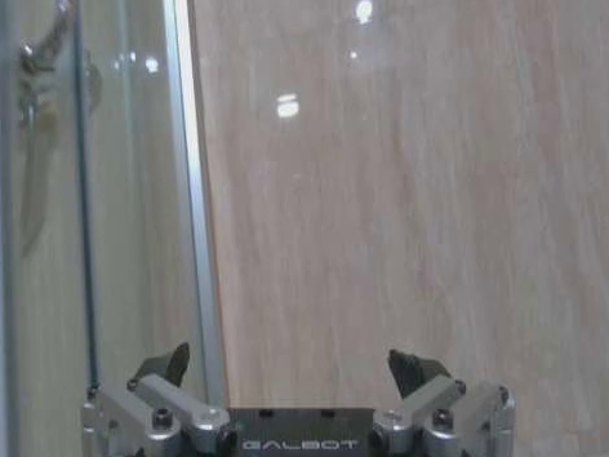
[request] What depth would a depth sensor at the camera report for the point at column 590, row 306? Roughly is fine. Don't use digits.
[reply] Sixty-two centimetres.
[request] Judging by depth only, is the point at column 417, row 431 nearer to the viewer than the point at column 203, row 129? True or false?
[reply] True.
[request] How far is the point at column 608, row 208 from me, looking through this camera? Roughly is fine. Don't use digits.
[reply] Sixty-four centimetres.
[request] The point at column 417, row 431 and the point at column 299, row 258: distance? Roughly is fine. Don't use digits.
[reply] Fifty-one centimetres.
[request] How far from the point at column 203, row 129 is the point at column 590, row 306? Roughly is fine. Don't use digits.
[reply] Fifty-nine centimetres.
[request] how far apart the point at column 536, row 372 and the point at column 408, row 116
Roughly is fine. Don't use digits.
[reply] Thirty-three centimetres.
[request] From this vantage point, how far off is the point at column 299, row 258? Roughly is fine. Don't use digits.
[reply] Sixty-four centimetres.
